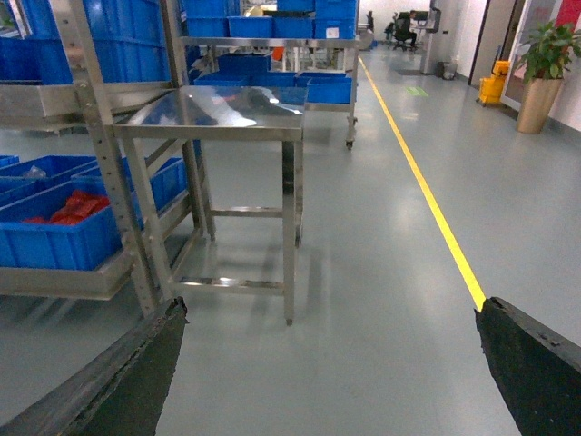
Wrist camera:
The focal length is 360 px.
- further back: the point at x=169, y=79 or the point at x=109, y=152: point at x=169, y=79
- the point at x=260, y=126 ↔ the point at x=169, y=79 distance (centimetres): 82.6
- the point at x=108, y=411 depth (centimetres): 6.5
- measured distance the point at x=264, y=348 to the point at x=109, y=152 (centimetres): 83.3
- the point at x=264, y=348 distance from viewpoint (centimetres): 133.0
